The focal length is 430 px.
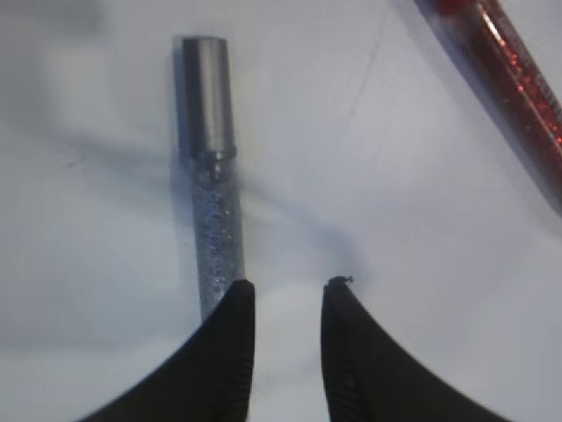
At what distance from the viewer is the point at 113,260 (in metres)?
0.137

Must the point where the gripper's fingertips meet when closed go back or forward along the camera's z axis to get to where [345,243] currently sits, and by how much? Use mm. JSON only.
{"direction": "forward", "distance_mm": 25}

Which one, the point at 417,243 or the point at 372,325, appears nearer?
the point at 372,325

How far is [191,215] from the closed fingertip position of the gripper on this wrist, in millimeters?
43

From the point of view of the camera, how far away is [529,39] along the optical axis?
13.2cm

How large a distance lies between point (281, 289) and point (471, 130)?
8.1 centimetres

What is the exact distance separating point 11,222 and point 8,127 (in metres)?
0.028

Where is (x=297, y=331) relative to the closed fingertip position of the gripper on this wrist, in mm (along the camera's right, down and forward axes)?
(3, 16, 33)

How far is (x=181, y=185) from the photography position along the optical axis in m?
0.133

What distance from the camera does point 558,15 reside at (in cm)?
13.1

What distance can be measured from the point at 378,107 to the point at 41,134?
0.324 feet

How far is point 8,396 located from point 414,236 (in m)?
0.148

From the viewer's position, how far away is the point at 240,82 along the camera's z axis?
126mm

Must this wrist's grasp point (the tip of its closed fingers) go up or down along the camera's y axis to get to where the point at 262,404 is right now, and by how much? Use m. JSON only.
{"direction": "down", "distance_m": 0.045}

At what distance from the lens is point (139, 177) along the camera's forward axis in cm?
13.0

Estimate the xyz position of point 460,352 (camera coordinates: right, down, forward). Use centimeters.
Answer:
(6.8, 5.9, 16.5)

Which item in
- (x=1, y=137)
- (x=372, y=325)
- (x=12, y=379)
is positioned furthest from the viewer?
(x=12, y=379)

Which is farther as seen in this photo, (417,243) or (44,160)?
(417,243)

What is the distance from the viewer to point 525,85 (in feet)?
0.416

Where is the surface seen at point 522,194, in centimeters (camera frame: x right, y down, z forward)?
(8.2, -0.1, 14.9)

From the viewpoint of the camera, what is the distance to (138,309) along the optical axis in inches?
5.65

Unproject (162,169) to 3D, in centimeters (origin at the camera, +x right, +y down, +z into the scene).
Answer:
(-3.6, -0.8, 13.0)

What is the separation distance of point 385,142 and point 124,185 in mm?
82

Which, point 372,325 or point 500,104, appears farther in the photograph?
point 500,104

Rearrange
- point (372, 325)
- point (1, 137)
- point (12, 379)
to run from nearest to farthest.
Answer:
point (372, 325), point (1, 137), point (12, 379)

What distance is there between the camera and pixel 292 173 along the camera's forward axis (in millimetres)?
136

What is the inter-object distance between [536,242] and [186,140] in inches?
4.98
